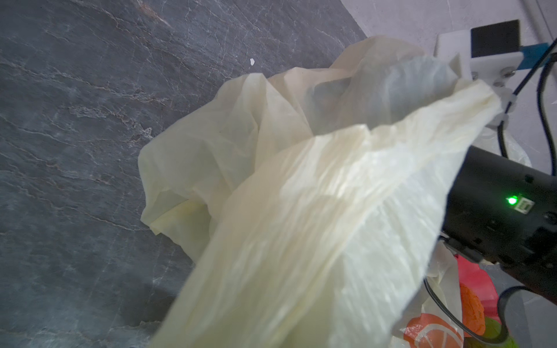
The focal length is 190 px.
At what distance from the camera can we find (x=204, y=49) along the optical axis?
21.5 centimetres

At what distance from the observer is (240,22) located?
0.254 meters

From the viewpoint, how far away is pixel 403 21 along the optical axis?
17.25 inches

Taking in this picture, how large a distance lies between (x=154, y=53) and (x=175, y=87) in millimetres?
36

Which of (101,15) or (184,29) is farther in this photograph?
(184,29)

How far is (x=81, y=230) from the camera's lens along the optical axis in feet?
0.426

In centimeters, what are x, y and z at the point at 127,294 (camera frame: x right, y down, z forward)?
(-10.3, 8.2, 13.3)

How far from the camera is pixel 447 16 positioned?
0.408 meters

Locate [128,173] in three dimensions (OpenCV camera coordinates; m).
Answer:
(-0.116, 0.004, 0.151)

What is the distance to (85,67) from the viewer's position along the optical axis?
155mm

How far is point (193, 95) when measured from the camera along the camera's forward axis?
0.640 feet

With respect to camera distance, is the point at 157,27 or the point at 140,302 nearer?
the point at 140,302

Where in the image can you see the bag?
(316, 210)

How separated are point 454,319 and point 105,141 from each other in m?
0.307

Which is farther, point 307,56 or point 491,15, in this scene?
point 491,15

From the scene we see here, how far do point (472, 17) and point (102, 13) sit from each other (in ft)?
2.034

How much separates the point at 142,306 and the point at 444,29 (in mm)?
658

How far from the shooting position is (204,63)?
0.211 meters
